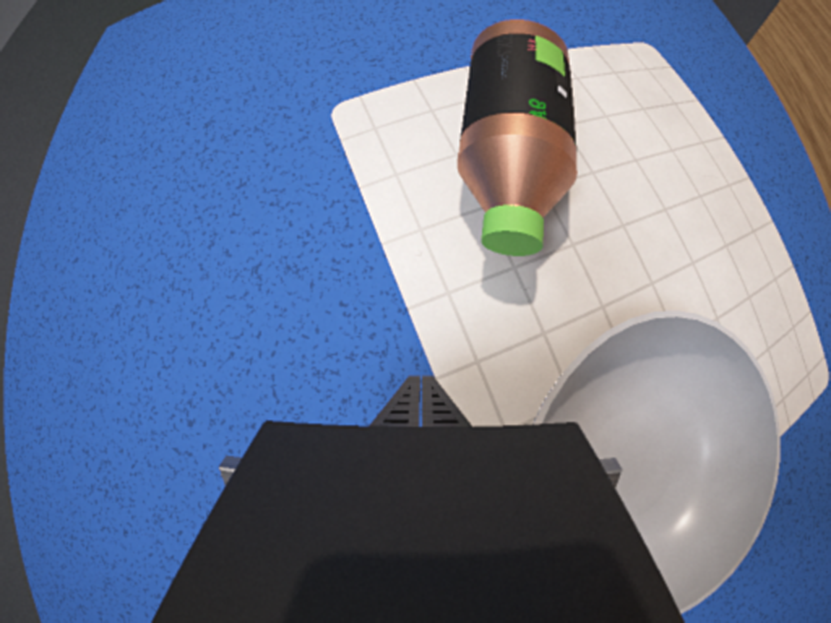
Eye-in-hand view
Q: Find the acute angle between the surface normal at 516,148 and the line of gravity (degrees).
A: 36
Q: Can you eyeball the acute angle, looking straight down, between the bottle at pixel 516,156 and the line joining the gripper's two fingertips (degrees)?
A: 81
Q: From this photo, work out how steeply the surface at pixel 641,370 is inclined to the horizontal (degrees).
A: 39
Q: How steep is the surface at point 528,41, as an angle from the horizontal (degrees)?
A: 2
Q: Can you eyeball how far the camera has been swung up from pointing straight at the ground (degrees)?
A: 12
